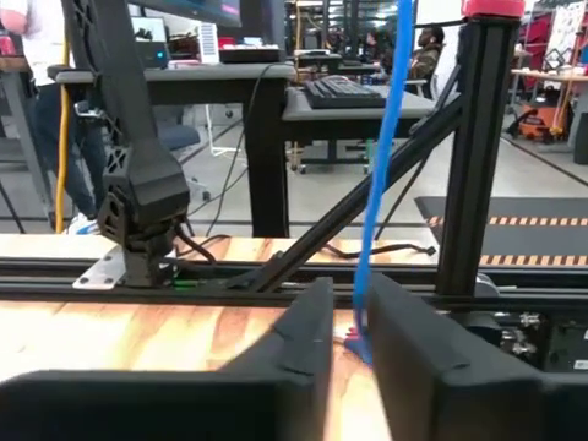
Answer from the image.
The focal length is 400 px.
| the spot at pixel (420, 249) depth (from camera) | 56 centimeters |
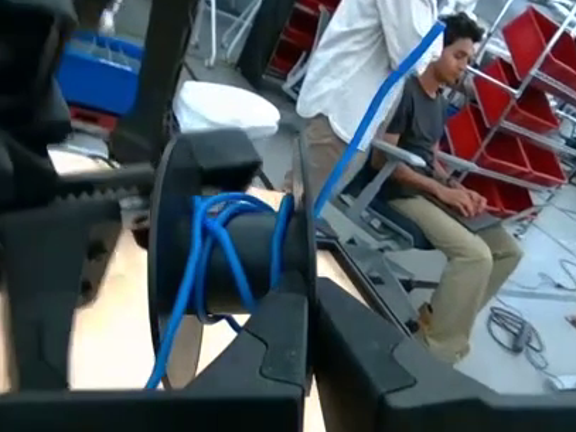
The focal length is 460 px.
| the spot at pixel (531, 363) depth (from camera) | 252 centimeters |
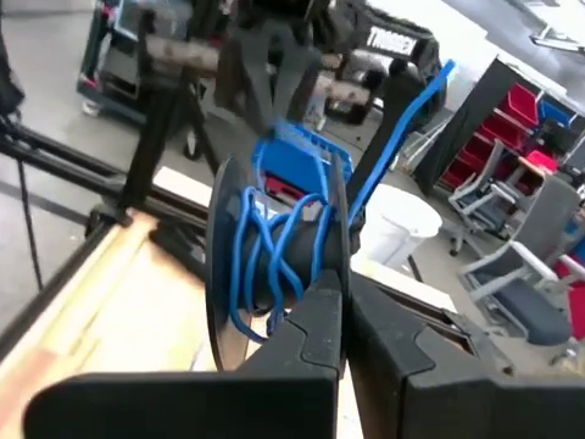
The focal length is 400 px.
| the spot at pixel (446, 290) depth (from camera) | 289 centimeters |
